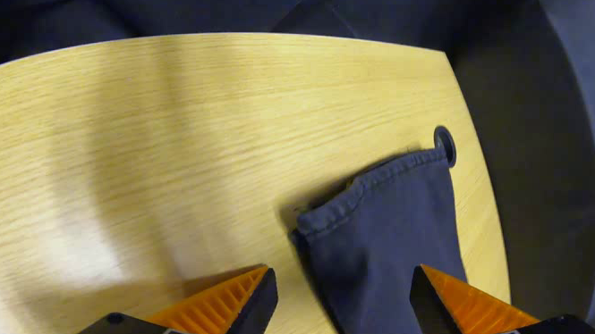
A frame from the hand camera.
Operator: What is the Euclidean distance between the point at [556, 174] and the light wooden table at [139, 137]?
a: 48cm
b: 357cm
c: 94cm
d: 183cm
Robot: a
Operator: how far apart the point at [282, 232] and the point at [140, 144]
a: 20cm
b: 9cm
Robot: b
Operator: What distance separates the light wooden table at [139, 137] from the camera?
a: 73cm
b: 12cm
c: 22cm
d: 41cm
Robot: b
